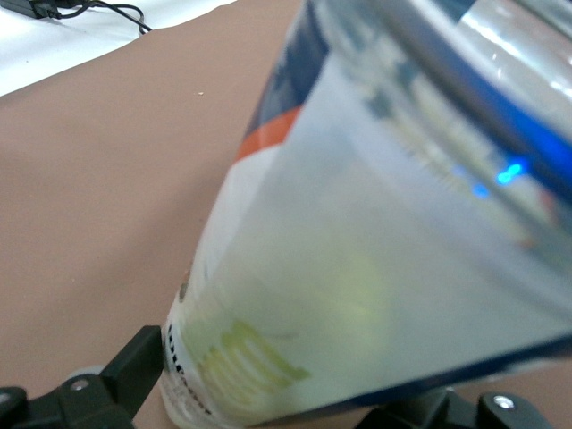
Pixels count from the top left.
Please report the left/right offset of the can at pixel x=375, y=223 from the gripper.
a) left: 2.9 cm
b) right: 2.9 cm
b)
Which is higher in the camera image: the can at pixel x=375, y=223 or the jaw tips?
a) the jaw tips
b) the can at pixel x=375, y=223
b)
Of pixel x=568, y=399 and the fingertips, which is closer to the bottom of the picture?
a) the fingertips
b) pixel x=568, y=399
b)
